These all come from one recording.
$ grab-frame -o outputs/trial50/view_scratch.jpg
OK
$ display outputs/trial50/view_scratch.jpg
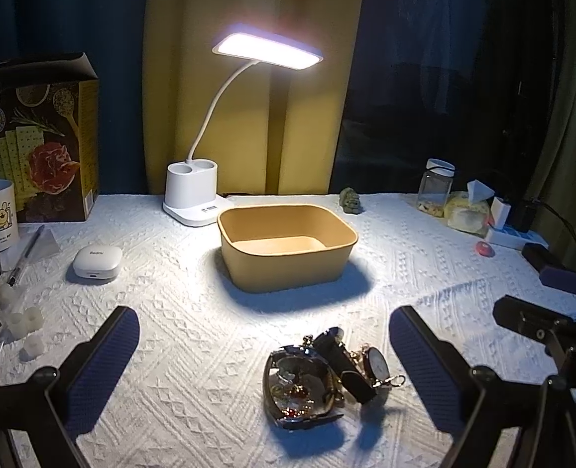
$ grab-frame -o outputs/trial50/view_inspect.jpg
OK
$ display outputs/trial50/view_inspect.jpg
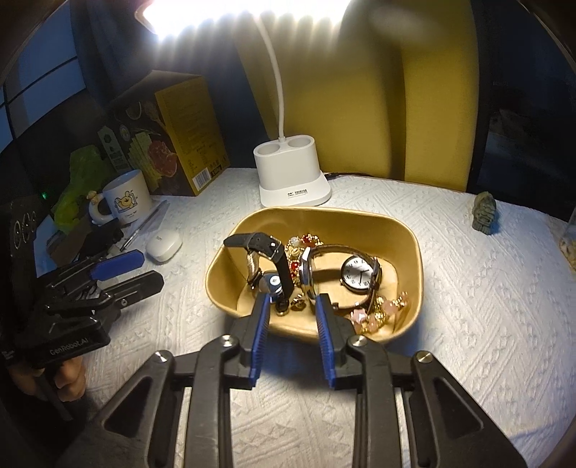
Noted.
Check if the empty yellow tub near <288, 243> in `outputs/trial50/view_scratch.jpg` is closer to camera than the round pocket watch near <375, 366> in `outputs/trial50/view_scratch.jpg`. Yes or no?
No.
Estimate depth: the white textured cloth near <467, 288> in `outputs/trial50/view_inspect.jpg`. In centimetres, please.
16.6 cm.
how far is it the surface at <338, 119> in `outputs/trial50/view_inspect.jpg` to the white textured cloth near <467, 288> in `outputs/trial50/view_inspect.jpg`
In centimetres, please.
27.6 cm.
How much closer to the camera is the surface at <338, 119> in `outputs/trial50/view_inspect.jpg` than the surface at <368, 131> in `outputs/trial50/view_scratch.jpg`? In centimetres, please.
36.4 cm.
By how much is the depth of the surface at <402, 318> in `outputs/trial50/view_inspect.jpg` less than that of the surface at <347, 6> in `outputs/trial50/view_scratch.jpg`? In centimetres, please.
26.9 cm.
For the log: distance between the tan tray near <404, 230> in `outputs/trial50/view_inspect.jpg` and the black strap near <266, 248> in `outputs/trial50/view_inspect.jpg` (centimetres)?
11.5 cm.
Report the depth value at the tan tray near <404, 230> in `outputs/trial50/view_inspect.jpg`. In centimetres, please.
17.1 cm.
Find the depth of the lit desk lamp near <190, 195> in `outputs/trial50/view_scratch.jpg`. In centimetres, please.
46.3 cm.
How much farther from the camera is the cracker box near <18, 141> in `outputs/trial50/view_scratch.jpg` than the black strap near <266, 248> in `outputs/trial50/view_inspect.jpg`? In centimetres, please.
13.1 cm.
